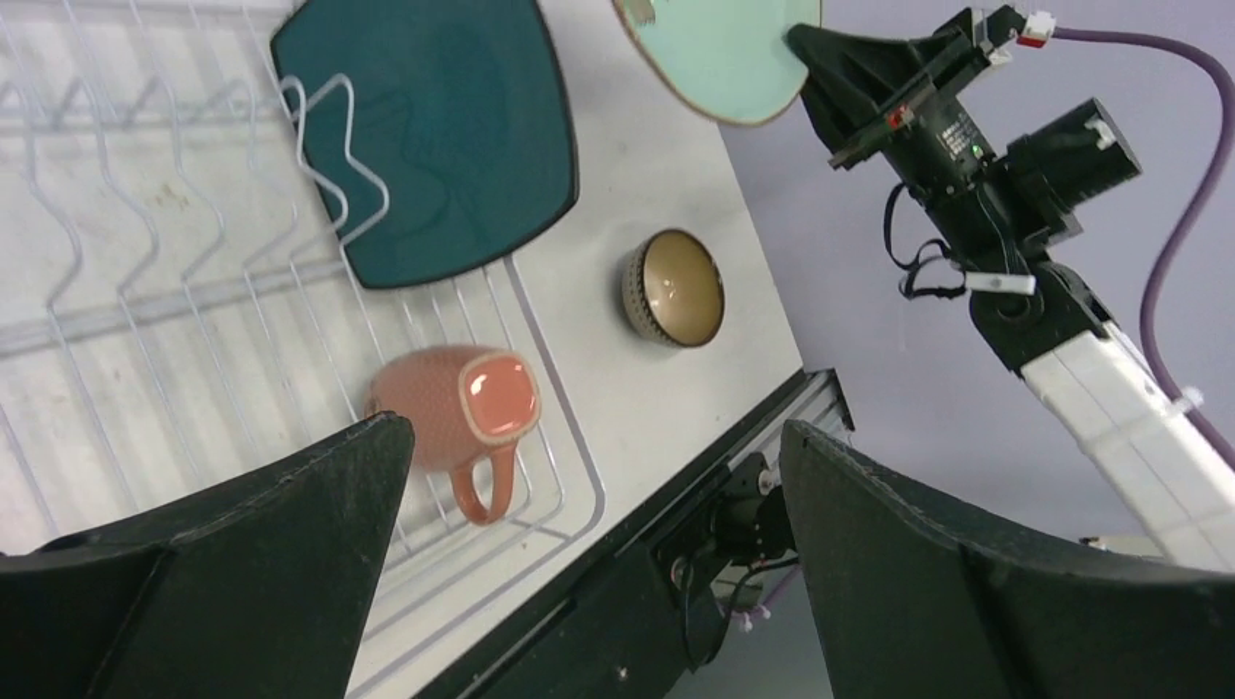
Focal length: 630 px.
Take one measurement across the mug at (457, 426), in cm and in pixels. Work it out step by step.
Real size ≈ 8.9 cm
Opposite edges: (417, 466), (525, 361)
Size in pixels = √((525 - 417)² + (466 - 361)²) = 151 px
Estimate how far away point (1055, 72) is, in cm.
57.9
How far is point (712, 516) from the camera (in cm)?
63.3
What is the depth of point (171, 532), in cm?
7.7
